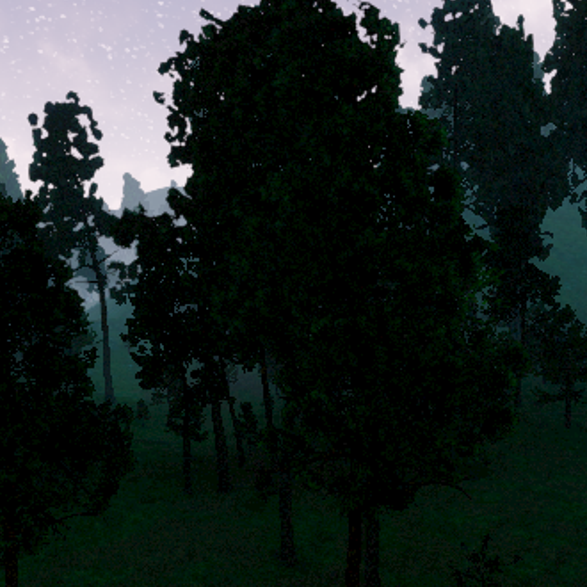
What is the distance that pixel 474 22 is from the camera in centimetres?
8218

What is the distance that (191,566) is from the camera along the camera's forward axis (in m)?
38.6

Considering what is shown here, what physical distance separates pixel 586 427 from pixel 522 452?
10065 millimetres

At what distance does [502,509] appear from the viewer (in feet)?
152

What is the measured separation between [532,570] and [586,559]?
4208 millimetres

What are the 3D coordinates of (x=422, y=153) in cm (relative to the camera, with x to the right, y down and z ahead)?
(412, -433, 1855)

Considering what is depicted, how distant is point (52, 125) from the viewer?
257ft

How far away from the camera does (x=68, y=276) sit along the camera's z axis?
22.7 meters

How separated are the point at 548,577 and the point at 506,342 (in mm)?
35756

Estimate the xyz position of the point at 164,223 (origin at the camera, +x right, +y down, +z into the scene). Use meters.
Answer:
(-11.79, -6.17, 53.45)

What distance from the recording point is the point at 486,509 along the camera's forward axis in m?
46.6

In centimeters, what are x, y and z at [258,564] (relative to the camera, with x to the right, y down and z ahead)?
(-245, 1946, 3889)

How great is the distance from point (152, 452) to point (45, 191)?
4042 cm

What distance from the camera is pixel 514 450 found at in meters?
59.5

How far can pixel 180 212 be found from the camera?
6018 centimetres

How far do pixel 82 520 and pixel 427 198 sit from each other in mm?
39506

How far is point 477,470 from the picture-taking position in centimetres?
5499

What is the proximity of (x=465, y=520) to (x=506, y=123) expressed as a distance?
2269 inches
